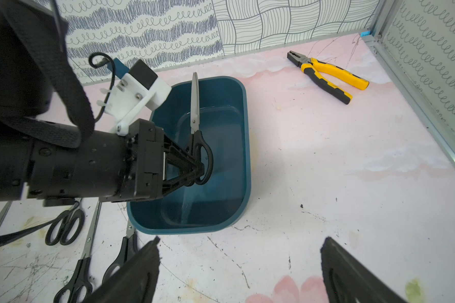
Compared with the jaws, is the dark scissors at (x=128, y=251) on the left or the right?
Left!

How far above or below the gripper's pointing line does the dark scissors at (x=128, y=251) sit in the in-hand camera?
Nudge it 14.8 centimetres down.

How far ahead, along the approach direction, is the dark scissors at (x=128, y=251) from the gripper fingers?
About 10.0 centimetres along the axis.

